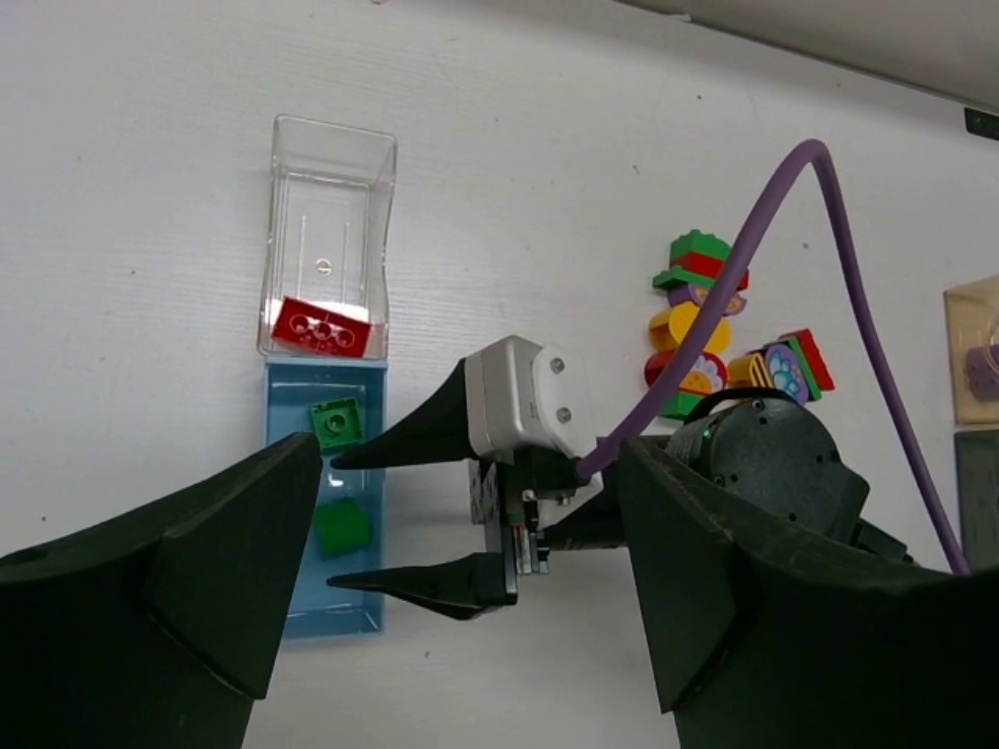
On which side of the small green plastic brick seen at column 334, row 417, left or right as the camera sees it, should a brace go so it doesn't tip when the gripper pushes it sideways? left
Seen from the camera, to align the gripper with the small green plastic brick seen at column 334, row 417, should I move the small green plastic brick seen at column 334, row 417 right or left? right
